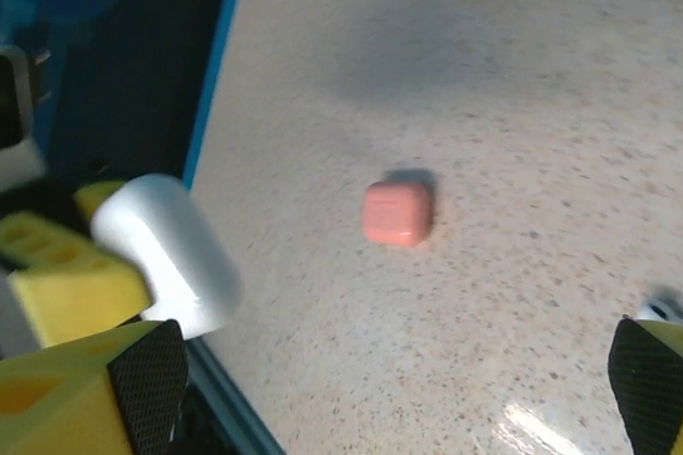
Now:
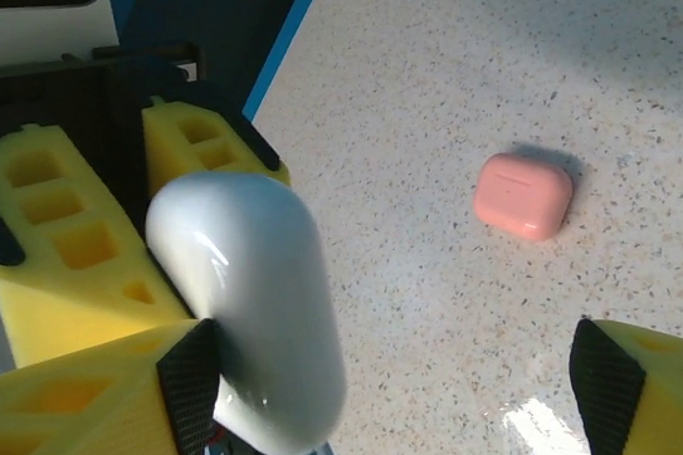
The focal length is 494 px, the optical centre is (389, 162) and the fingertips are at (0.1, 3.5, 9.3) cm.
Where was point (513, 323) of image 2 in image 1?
[416, 317]
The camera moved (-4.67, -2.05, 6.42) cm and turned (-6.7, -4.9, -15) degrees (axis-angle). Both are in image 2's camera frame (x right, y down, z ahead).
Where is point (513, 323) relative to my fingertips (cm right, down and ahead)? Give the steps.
Match in image 1: (416, 317)
Lens distortion: small
Corrected for the turn = (416, 317) rotated by (6.7, 4.9, 15) degrees = (424, 264)
Shift in x = 424 − 513 = -89 px
Pixels from centre = 424 − 389 = 35 px
Depth = (focal length × move right − pixels from centre × move ahead) ÷ shift = (494 × (-4.67) − 35 × 6.42) ÷ (-89) = (-2306.98 − 224.7) ÷ (-89) = -2531.68 ÷ (-89) = 28.4 cm
Right of the camera = (x − centre x) × depth ÷ focal length = (513 − 389) × 28.4 ÷ 494 = 7.1 cm
Down from the camera = (y − centre y) × depth ÷ focal length = (323 − 162) × 28.4 ÷ 494 = 9.3 cm
Offset = (right, down, depth) − fingertips = (7.1, 9.3, 28.4) − (0.1, 3.5, 9.3) = (7.0, 5.8, 19.1) cm
Between the fingers? no
